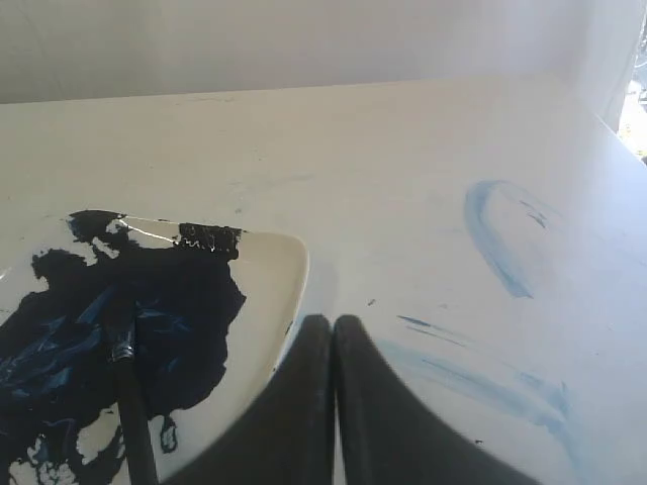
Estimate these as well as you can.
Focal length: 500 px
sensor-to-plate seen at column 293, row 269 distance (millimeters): 354
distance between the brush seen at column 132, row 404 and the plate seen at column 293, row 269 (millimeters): 131
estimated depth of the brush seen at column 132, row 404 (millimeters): 289
